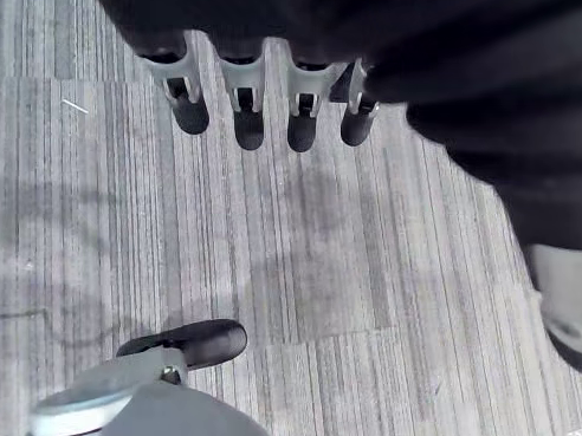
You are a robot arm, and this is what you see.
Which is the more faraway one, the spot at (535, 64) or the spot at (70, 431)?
The spot at (70, 431) is the more distant one.
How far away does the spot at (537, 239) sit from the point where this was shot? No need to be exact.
I'd say 84 mm.
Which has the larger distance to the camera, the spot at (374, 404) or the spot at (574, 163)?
The more distant is the spot at (374, 404).
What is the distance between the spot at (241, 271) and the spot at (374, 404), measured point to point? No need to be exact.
330 mm
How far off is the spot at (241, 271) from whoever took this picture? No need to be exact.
Its depth is about 630 mm.
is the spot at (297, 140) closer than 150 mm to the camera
no
